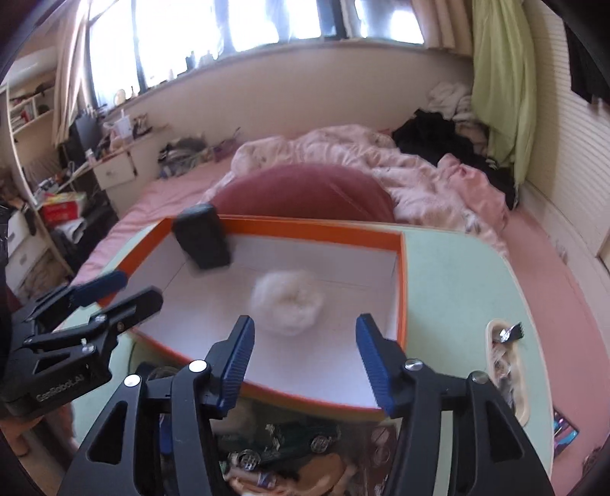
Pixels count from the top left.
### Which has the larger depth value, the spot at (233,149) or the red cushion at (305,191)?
the spot at (233,149)

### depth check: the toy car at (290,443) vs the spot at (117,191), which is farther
the spot at (117,191)

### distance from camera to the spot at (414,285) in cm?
~20.9cm

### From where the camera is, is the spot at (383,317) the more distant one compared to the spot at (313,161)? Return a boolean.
false

